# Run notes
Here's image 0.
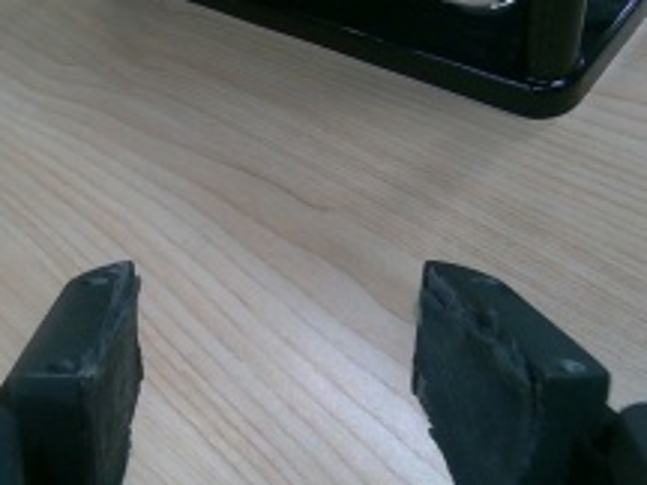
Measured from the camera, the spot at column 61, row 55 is 30.5 centimeters away.
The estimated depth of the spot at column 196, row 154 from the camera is 25.2 centimeters.
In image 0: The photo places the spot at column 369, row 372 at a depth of 19.1 centimeters.
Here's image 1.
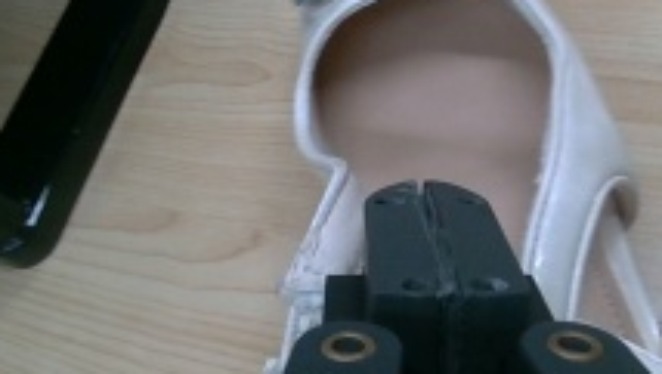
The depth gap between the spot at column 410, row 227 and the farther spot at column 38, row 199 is 12.9 centimeters.
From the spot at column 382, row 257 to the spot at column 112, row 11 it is 21.2 centimeters.
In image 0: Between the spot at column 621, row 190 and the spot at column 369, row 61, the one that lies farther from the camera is the spot at column 369, row 61.
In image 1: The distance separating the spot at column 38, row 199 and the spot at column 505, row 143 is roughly 15.7 centimeters.
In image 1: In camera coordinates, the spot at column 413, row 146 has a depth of 18.0 centimeters.
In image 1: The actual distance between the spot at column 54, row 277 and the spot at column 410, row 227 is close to 16.8 centimeters.
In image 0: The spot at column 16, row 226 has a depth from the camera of 25.0 centimeters.
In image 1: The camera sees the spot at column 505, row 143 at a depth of 17.0 centimeters.
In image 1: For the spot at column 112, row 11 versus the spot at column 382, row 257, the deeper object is the spot at column 112, row 11.
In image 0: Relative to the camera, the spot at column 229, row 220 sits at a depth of 23.1 centimeters.
